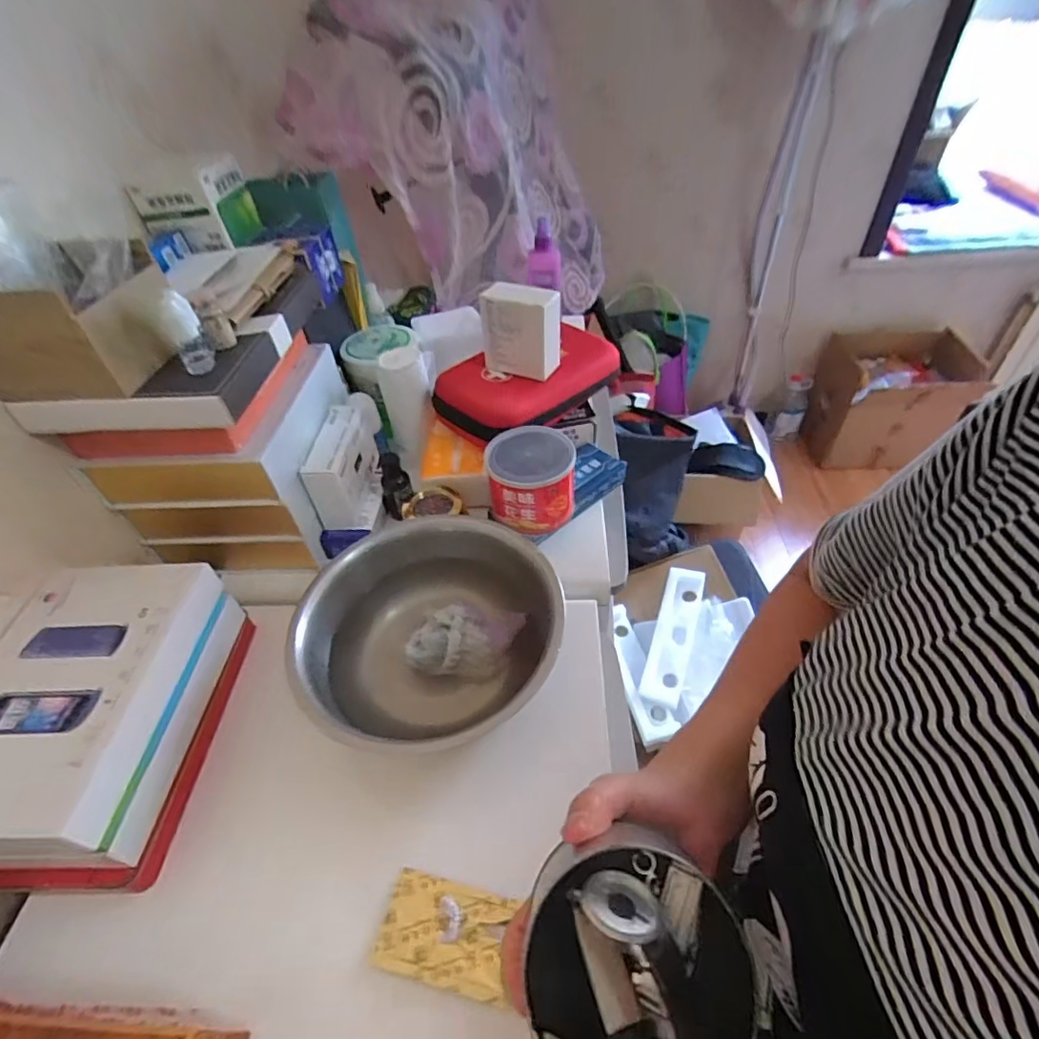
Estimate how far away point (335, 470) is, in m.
0.53
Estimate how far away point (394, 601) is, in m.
0.40
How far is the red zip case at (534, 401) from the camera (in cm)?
60.6
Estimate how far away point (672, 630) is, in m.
1.19
